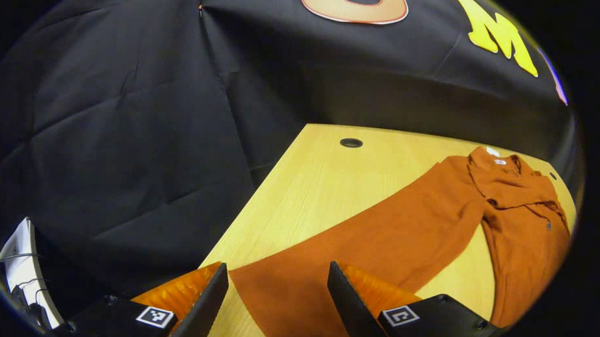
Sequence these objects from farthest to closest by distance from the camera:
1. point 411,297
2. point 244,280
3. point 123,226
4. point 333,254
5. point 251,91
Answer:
point 251,91 > point 123,226 > point 333,254 > point 244,280 > point 411,297

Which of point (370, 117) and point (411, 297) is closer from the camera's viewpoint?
point (411, 297)

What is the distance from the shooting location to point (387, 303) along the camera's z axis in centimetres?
7.9

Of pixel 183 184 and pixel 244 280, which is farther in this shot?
pixel 183 184

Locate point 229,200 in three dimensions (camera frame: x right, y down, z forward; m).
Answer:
(-0.205, 0.107, 0.578)

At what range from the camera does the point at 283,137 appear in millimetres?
613

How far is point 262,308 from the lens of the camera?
0.129 metres

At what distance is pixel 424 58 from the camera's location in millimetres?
376

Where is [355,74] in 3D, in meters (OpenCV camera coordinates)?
(0.142, -0.265, 0.457)

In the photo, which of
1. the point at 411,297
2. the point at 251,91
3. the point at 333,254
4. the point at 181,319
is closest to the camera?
the point at 181,319

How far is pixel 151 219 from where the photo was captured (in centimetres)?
42.0

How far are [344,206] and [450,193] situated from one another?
0.178 metres

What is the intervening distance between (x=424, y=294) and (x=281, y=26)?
61.7 cm

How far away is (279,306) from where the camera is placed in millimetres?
131

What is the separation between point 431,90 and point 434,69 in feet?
0.224

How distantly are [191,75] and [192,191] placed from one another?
1.159 feet

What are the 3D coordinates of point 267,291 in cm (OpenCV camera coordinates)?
(-2.5, 11.8, 14.5)

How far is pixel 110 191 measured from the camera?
1.091 feet

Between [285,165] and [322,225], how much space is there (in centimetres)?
16.1

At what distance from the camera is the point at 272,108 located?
563mm

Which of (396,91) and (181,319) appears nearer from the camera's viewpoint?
(181,319)

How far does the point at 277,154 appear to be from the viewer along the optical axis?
24.93 inches

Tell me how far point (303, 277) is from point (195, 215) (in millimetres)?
458
